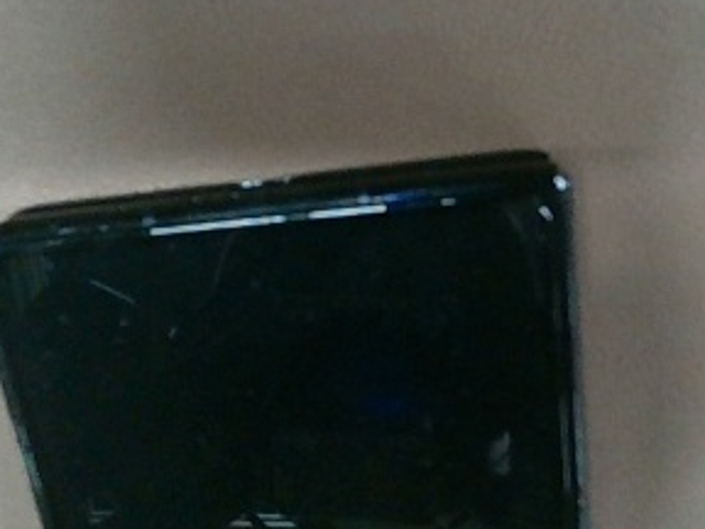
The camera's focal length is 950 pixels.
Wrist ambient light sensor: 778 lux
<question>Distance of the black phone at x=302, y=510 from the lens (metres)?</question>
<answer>Approximately 0.123 meters.</answer>
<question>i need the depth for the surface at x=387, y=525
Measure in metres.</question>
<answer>Approximately 0.122 meters.</answer>
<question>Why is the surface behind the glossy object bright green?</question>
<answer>It isn't green; the surface is a dull brownish beige.</answer>
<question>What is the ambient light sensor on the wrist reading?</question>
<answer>778 lux</answer>
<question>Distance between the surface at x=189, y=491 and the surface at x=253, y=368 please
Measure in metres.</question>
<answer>Approximately 0.020 meters.</answer>
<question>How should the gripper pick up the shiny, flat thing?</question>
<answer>Gently, by its side edges.</answer>
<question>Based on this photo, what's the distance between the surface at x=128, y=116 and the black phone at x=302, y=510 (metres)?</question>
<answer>Approximately 0.054 meters.</answer>
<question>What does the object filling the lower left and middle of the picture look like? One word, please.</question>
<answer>Phone</answer>
